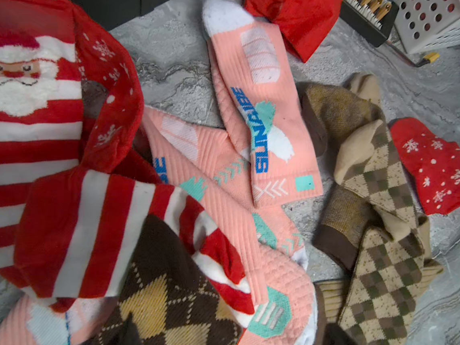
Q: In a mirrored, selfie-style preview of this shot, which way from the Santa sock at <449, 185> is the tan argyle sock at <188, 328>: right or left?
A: Right
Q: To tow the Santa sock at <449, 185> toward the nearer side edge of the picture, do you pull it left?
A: No
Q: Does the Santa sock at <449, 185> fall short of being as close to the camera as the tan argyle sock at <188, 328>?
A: Yes
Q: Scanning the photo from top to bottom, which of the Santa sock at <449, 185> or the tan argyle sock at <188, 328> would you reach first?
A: The Santa sock
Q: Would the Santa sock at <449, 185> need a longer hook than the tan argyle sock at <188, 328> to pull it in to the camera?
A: Yes
